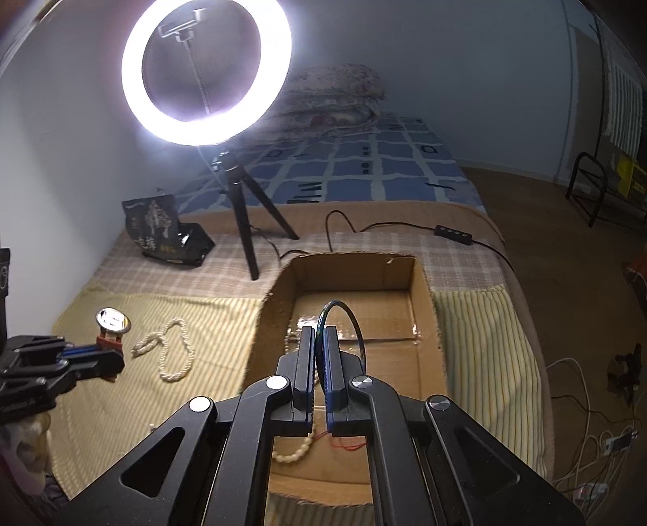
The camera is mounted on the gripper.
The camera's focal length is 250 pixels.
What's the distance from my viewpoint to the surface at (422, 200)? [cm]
50.2 cm.
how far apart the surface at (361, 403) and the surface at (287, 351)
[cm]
22.2 cm.
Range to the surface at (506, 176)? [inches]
47.7 in.
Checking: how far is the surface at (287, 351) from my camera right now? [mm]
282 mm.
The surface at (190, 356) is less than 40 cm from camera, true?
Yes.
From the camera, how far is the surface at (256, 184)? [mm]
369 mm.
